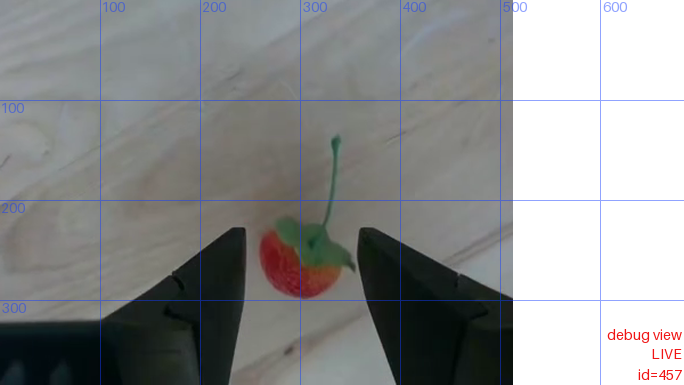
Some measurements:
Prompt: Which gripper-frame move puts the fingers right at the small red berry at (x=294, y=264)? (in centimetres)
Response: 0.3 centimetres to the left, 1.3 centimetres down and 1.1 centimetres forward

